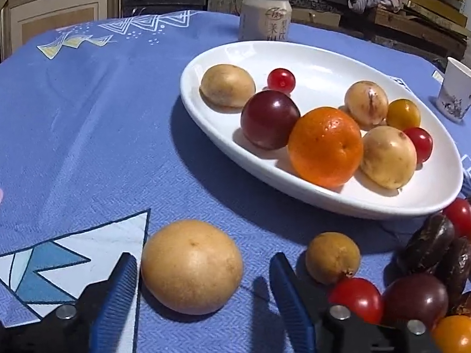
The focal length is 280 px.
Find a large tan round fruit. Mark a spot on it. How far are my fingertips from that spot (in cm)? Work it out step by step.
Where the fingertips would meet: pixel (201, 262), depth: about 13.1 cm
Large tan round fruit: pixel (192, 266), depth: about 10.6 cm
Ahead = object depth - fingertip depth = 10.6 - 13.1 = -2.5 cm
Right of the fingertips: about -0.3 cm
Down from the fingertips: about -0.5 cm
Total distance = sqrt(ahead^2 + right^2 + down^2) = sqrt((-2.5)^2 + (-0.3)^2 + (-0.5)^2) = 2.6 cm
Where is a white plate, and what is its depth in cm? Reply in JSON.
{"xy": [324, 74], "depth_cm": 27.6}
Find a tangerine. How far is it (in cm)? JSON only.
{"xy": [324, 141], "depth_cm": 13.5}
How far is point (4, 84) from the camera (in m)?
0.272
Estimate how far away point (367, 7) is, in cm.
87.5
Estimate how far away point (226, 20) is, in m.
0.393
